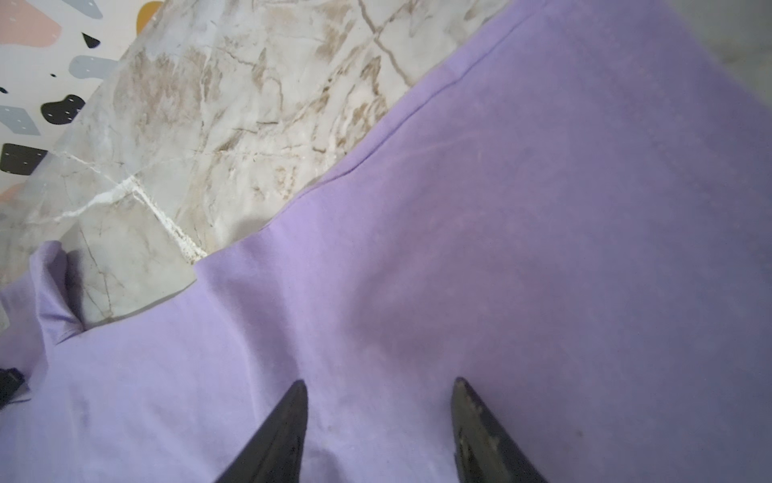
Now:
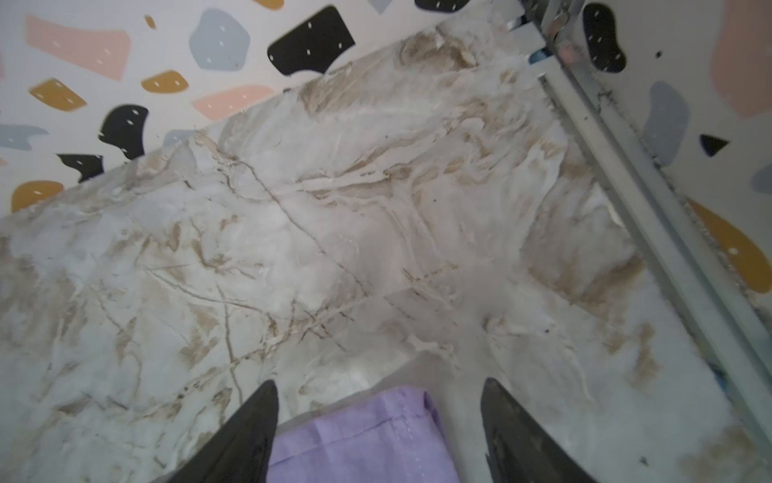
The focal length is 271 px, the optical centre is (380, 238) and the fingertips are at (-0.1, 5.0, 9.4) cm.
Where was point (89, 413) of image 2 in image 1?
[245, 141]
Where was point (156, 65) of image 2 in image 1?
out of view
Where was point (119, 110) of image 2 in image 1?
out of view
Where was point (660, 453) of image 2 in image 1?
out of view
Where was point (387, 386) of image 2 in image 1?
out of view
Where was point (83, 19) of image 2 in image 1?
out of view
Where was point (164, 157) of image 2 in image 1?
out of view
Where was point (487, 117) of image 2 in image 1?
out of view
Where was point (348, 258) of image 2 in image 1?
out of view
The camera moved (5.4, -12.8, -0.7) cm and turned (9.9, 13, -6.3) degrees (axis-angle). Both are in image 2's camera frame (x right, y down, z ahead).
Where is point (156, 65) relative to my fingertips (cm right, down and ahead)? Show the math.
Match in image 1: out of view, so can't triangulate
Depth ≈ 17.1 cm
Right of the camera ≈ -14.1 cm
Down from the camera ≈ -10.3 cm
From the fingertips = (right, down, depth) - fingertips = (-14.1, -10.3, 17.1) - (-0.1, 5.0, 9.4) = (-14.0, -15.3, 7.7) cm
If I closed now, would that point be between the fingertips? no
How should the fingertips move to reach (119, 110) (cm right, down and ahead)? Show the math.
Match in image 1: out of view, so can't triangulate
Depth ≈ 18.8 cm
Right of the camera ≈ -18.1 cm
Down from the camera ≈ -8.3 cm
From the fingertips = (right, down, depth) - fingertips = (-18.1, -8.3, 18.8) - (-0.1, 5.0, 9.4) = (-18.0, -13.3, 9.4) cm
If I closed now, would that point be between the fingertips? no
